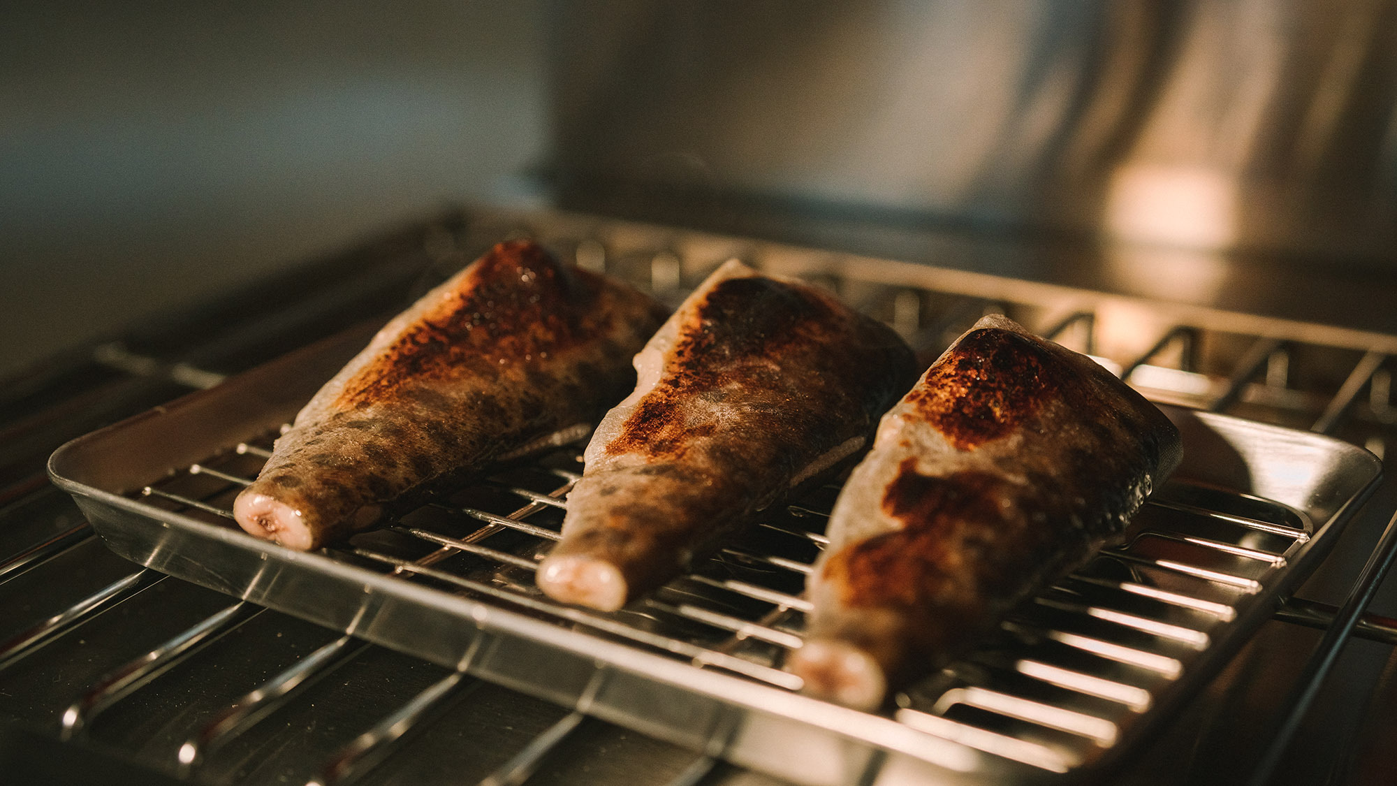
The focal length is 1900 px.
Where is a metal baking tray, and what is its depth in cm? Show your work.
Pixel: (743, 589)
Edge pixels: (98, 530), (1252, 628)
Apparent size = √((1252 − 98)² + (628 − 530)²) = 1158 px
Real size ≈ 25.0 cm
Depth = focal length × real size / apparent size = 1900 × 25.0 / 1158 = 41.0 cm
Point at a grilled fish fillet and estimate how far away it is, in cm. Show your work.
Pixel: (451, 392)
Edge pixels: (237, 522), (627, 287)
Apparent size = √((627 − 237)² + (522 − 287)²) = 455 px
Real size ≈ 11.5 cm
Depth = focal length × real size / apparent size = 1900 × 11.5 / 455 = 48.0 cm
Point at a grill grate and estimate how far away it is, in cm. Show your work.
Pixel: (761, 604)
Edge pixels: (149, 495), (1205, 638)
Apparent size = √((1205 − 149)² + (638 − 495)²) = 1066 px
Real size ≈ 23.3 cm
Depth = focal length × real size / apparent size = 1900 × 23.3 / 1066 = 41.5 cm
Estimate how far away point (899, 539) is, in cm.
38.8
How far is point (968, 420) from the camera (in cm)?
41.9
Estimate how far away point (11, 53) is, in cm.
64.7
